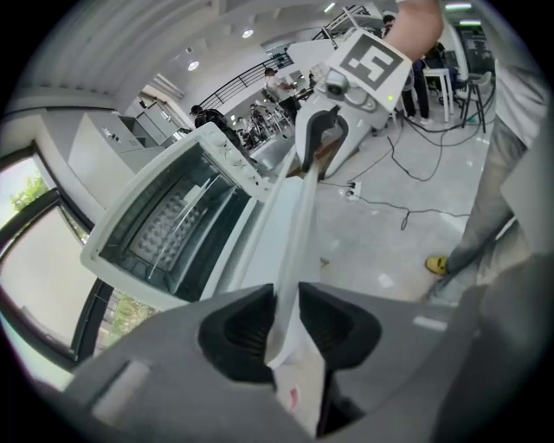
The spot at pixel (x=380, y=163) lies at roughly 43.4 in from the camera.
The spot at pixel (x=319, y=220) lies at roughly 44.6 in from the camera.
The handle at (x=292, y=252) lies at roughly 5.1 in from the camera.
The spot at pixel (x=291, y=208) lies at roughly 12.2 in from the camera.
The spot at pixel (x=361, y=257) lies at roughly 29.3 in from the camera.
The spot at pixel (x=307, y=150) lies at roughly 6.8 in from the camera.
